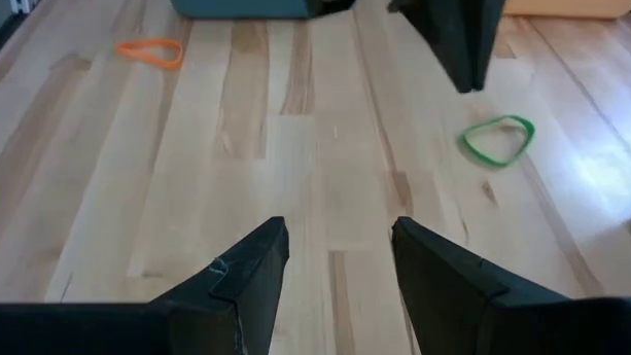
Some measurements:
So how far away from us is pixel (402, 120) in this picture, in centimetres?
29.7 centimetres from the camera.
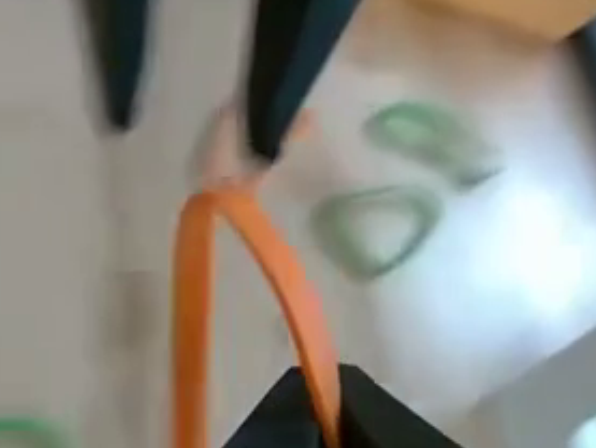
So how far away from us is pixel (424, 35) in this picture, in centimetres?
45.1 centimetres from the camera.
